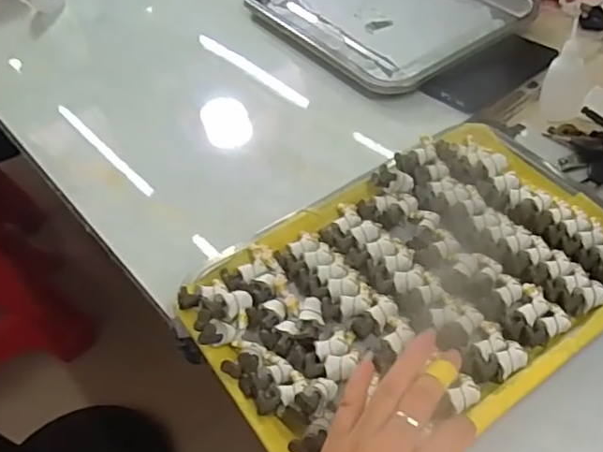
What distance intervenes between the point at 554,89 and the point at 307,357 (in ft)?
1.285

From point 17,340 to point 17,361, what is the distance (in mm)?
53

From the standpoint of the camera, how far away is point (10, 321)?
1.479 m

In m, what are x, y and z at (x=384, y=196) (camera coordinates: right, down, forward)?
(0.082, -0.026, 0.519)

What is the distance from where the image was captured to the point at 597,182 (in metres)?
0.488

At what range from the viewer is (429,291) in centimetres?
42.8

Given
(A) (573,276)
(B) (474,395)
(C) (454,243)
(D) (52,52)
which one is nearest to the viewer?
(B) (474,395)

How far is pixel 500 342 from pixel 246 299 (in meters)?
0.205

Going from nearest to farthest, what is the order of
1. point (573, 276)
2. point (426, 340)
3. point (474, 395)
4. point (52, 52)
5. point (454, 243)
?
point (426, 340), point (474, 395), point (573, 276), point (454, 243), point (52, 52)

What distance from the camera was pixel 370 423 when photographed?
27.8cm

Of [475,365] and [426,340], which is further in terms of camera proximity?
[475,365]

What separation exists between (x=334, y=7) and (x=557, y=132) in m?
0.384

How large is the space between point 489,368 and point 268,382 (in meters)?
0.160

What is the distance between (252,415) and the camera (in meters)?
0.384

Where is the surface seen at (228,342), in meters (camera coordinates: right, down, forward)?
(-0.052, 0.093, 0.432)

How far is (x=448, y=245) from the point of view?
0.459 metres

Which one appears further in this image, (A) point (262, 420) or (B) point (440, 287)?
(B) point (440, 287)

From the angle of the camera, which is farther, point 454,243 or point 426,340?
point 454,243

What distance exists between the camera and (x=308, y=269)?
46.7 cm

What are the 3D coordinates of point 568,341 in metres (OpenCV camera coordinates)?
(0.201, 0.086, 0.372)

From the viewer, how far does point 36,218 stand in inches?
66.56

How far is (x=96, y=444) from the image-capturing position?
130.8 cm

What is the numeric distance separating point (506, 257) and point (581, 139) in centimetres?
19.6
